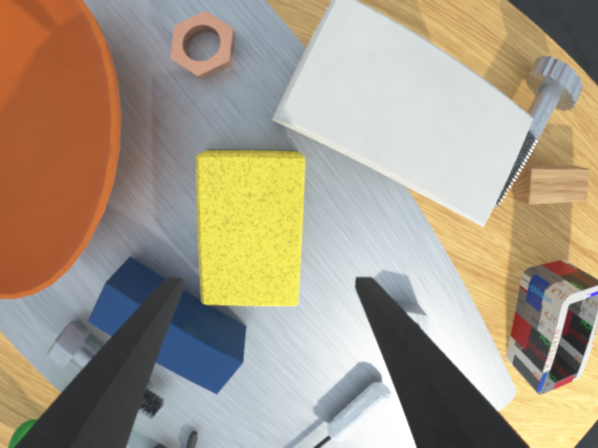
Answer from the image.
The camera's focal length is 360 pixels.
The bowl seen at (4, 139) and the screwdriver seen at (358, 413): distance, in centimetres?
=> about 32.0 cm
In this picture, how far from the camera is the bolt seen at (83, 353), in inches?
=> about 8.3 in
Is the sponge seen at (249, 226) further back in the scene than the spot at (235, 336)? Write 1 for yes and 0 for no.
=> 0
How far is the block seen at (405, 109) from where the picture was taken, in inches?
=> about 5.2 in
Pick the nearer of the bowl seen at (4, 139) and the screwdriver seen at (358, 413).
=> the bowl
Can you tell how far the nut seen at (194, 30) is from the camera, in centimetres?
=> about 17.4 cm
